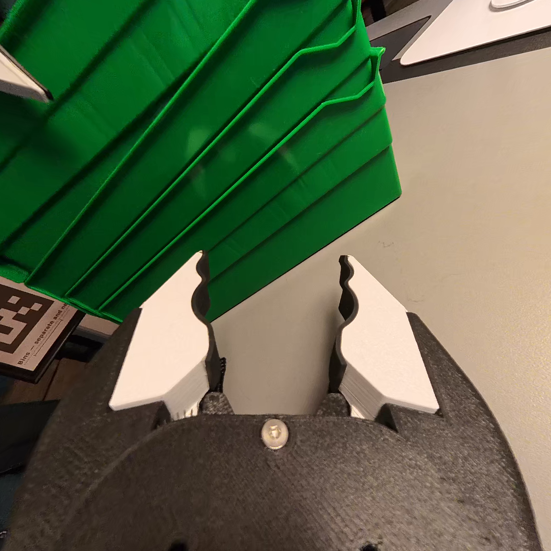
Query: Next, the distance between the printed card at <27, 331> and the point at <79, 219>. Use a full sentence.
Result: distance from the printed card at <27, 331> to the point at <79, 219> is roughly 731 millimetres
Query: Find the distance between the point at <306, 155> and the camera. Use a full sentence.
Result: Along the camera's viewing axis, the point at <306, 155> is 153 millimetres out.
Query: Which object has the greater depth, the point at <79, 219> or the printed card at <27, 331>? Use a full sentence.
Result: Depth comparison of the point at <79, 219> and the printed card at <27, 331>: the farther is the printed card at <27, 331>.
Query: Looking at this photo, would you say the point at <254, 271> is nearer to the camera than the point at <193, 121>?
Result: No
